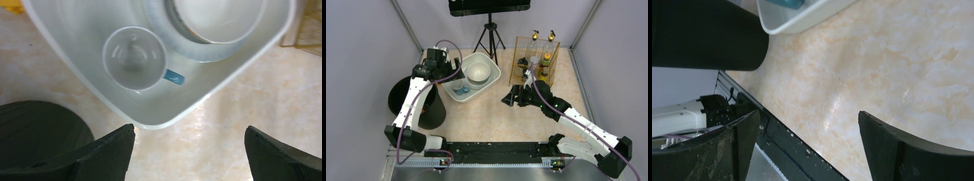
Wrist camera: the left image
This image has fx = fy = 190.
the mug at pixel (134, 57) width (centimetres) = 8.0
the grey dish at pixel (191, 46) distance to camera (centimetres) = 33.0
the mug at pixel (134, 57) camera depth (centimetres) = 33.8
